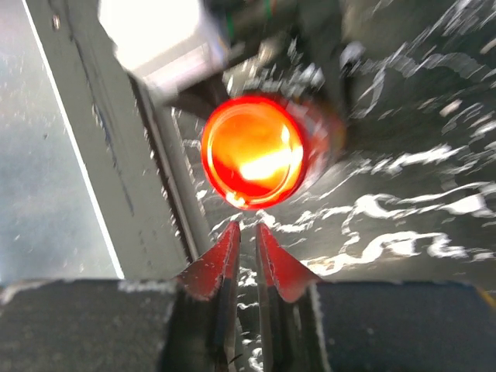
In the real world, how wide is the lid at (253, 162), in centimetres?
6
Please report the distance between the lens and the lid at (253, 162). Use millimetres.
175
